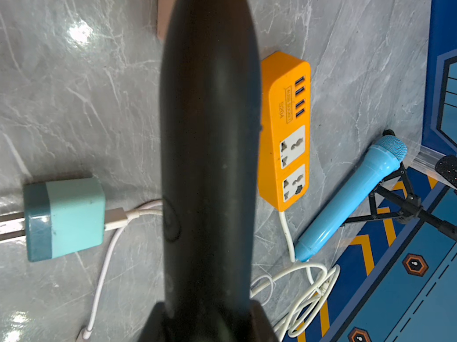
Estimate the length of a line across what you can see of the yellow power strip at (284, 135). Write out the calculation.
Real size ≈ 16.1 cm
Edges: (282, 211), (287, 54)
Size in pixels = sqrt((287 - 282)^2 + (211 - 54)^2) = 157 px
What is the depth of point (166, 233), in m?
0.069
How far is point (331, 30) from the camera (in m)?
0.296
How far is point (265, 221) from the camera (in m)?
0.382
